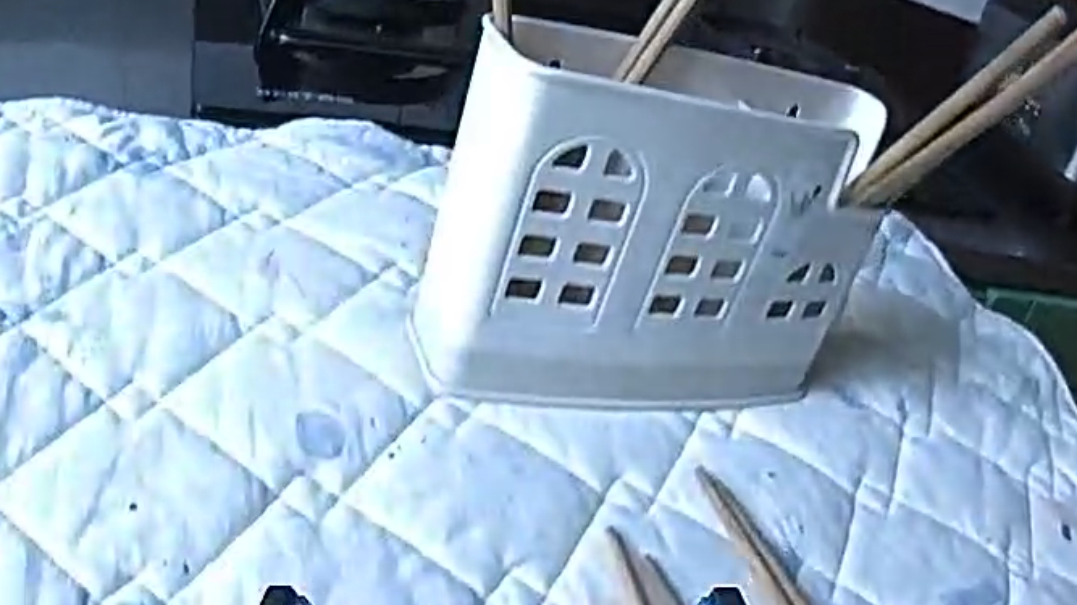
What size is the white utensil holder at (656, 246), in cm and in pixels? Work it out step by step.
Physical span ≈ 15.8 cm
Edges: (619, 408), (688, 50)
Span in the image = √((688 - 619)² + (408 - 50)²) = 365 px
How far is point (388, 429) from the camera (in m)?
0.378
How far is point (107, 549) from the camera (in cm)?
29.5
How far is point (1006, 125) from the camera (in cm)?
100.4
